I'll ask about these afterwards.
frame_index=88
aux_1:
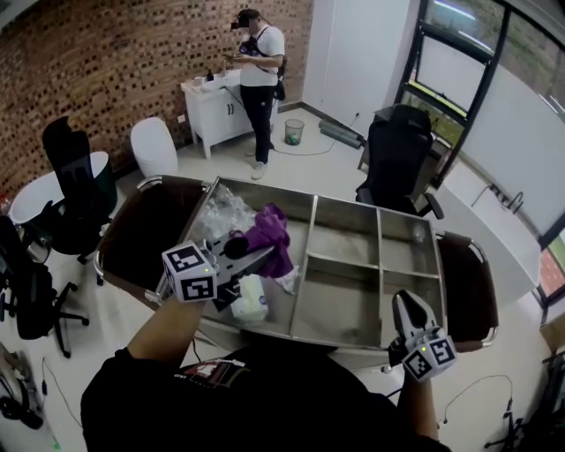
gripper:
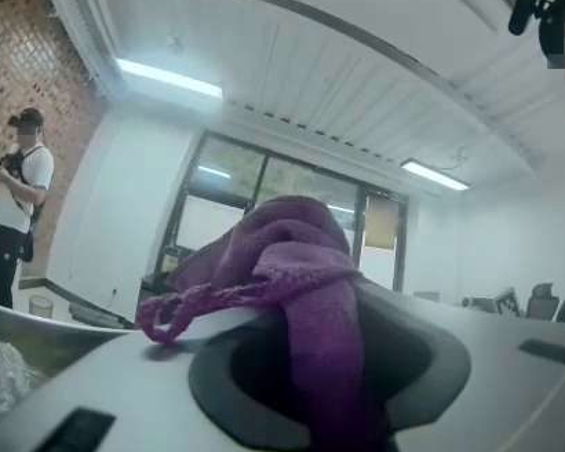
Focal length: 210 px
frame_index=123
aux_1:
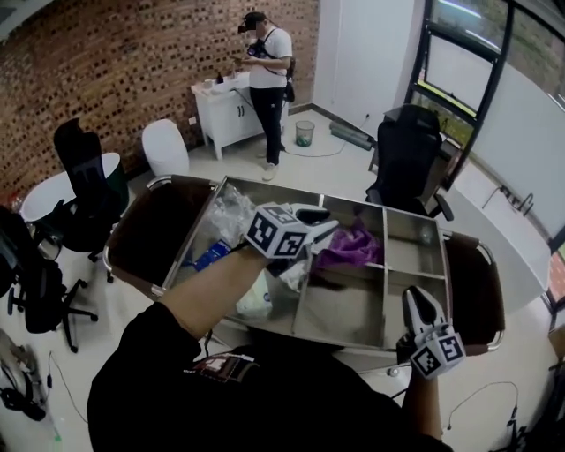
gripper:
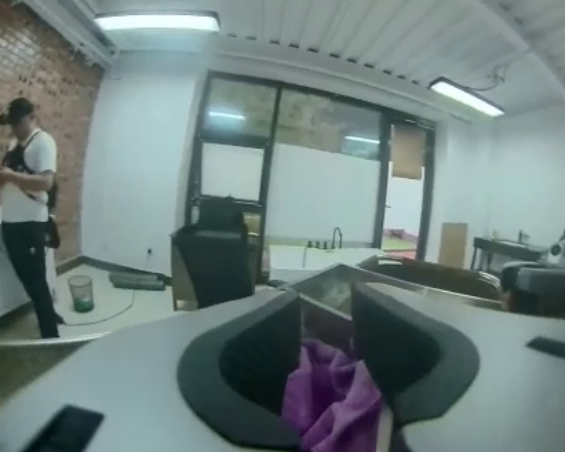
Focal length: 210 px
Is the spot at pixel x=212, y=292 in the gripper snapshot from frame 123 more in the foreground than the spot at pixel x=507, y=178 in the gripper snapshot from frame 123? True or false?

True

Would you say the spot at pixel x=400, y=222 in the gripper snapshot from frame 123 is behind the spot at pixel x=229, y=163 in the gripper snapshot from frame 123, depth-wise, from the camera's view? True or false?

True

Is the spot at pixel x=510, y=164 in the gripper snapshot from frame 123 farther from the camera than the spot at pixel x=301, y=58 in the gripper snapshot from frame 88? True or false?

True

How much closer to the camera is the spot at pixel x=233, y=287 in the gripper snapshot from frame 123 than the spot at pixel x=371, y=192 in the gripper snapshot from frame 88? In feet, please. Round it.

7 ft

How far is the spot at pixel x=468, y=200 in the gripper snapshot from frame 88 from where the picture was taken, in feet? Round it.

10 ft

